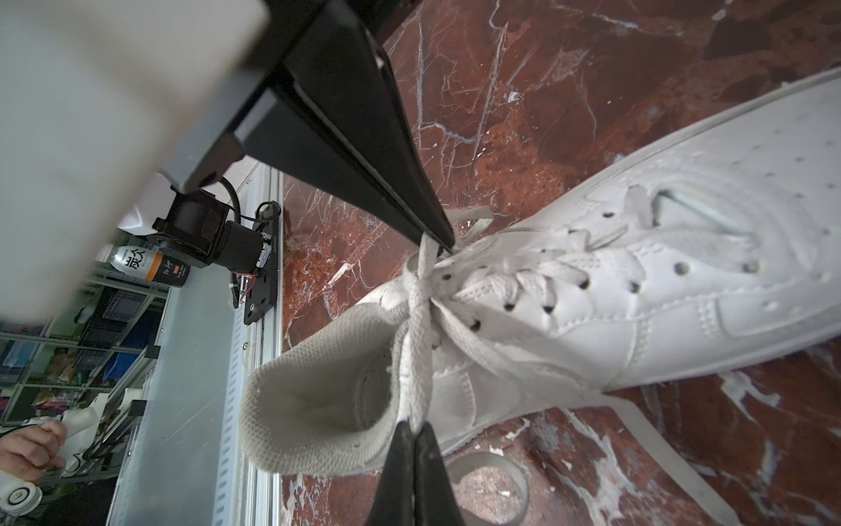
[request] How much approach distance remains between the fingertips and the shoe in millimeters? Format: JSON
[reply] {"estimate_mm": 17}
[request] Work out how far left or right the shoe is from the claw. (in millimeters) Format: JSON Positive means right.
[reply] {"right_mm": 81}
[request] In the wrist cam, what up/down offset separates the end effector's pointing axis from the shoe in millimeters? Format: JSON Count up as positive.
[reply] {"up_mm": 44}
